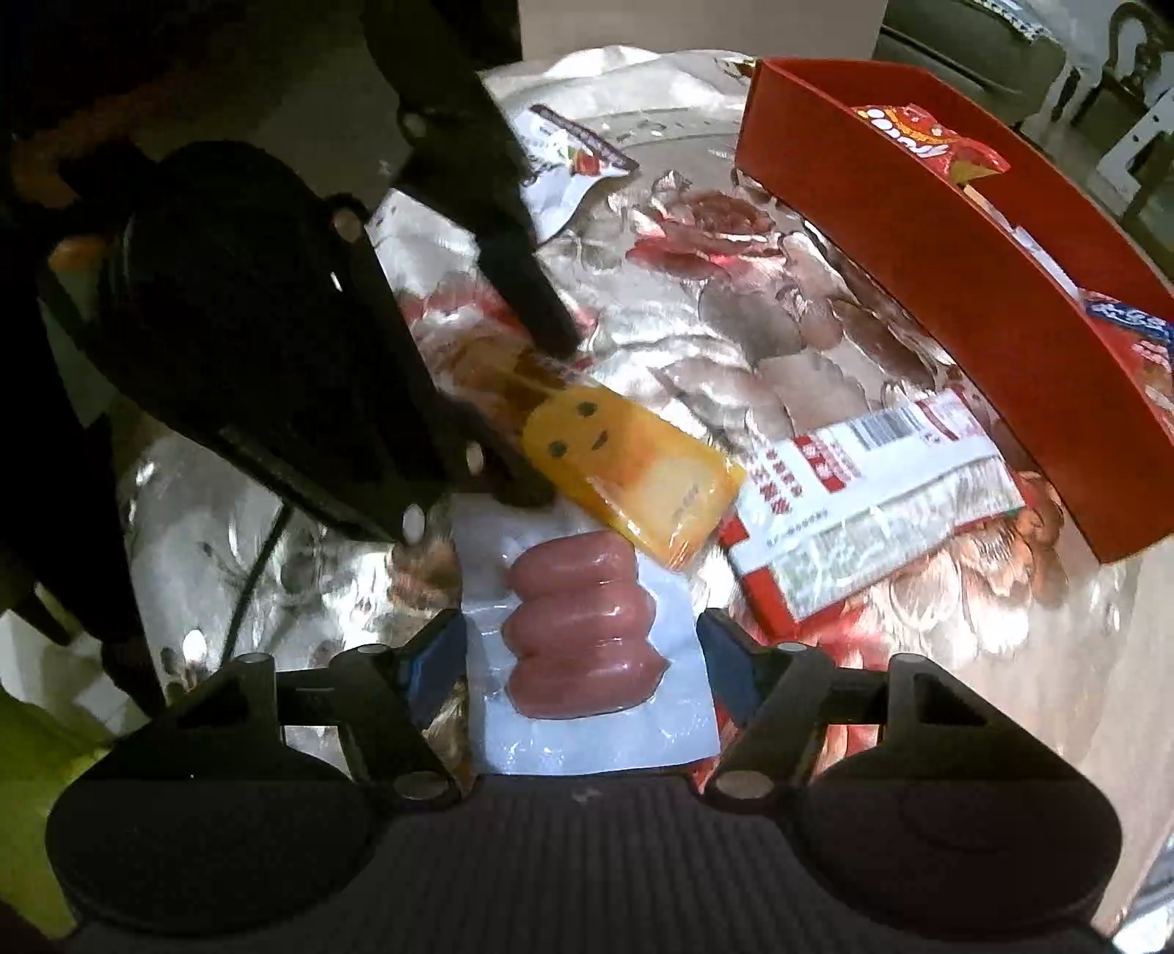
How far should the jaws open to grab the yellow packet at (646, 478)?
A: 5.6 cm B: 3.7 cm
B
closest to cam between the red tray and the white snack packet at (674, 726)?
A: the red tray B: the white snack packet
B
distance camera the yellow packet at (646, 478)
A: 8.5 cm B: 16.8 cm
B
